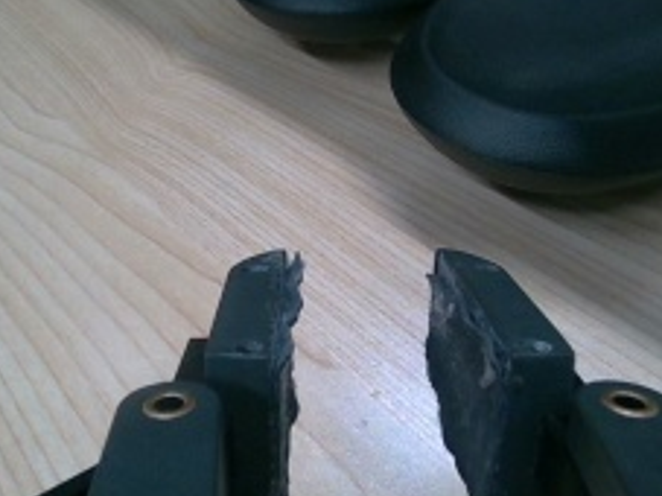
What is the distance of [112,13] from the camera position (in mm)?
281

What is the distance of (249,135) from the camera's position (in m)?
0.214

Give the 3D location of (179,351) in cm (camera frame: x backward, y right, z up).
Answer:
(-16.8, -4.1, -2.8)

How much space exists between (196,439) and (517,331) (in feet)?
0.130

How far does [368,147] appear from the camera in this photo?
0.659 feet

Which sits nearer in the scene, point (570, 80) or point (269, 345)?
point (269, 345)

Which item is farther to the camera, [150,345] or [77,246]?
[77,246]

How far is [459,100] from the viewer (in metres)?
0.152

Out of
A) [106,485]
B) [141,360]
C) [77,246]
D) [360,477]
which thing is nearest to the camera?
[106,485]

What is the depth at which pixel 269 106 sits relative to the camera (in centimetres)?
22.1

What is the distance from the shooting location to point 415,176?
19.0cm

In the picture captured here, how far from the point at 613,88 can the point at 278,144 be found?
103 millimetres

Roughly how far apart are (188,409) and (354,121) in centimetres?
15.4

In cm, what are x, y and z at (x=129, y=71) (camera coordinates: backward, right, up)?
(-25.0, -8.0, 7.0)

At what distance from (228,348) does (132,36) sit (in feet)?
0.745

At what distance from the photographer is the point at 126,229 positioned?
19.9cm

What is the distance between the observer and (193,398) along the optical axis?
71mm

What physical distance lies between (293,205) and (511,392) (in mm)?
126

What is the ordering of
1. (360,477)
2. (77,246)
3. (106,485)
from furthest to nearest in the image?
(77,246) > (360,477) > (106,485)

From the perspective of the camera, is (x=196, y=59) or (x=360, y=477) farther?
(x=196, y=59)

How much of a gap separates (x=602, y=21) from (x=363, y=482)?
125 millimetres

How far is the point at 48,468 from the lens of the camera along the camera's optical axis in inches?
6.05

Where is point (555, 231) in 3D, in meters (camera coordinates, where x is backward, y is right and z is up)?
(-0.169, 0.059, 0.004)
